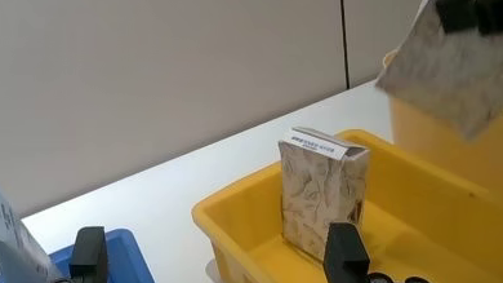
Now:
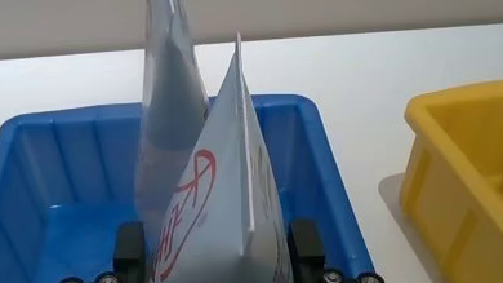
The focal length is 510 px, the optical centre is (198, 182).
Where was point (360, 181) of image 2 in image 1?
[191, 270]
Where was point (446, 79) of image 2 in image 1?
[241, 174]
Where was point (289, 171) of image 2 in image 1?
[134, 281]
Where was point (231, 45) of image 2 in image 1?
[81, 198]
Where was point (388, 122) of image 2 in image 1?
hidden
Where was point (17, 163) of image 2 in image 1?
out of view
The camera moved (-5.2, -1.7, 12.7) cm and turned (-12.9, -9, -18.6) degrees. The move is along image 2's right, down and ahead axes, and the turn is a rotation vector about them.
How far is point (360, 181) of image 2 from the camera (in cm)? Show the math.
In image 1: (191, 270)
Lens distortion: small
Without the rotation = (191, 270) rotated by (12.9, 9, 18.6) degrees = (261, 162)
Shift in x = 261 − 360 = -99 px
Pixels from centre = 261 − 198 = 63 px
Depth = (focal length × move right − pixels from centre × move ahead) / shift = (510 × (-5.2) − 63 × 12.7) / (-99) = (-2652 − 800.1) / (-99) = -3452.1 / (-99) = 34.9 cm
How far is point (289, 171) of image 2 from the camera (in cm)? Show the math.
In image 1: (134, 281)
Lens distortion: small
Without the rotation = (134, 281) rotated by (12.9, 9, 18.6) degrees = (205, 154)
Shift in x = 205 − 289 = -84 px
Pixels from centre = 205 − 198 = 7 px
Depth = (focal length × move right − pixels from centre × move ahead) / shift = (510 × (-5.2) − 7 × 12.7) / (-84) = (-2652 − 88.9) / (-84) = -2740.9 / (-84) = 32.6 cm
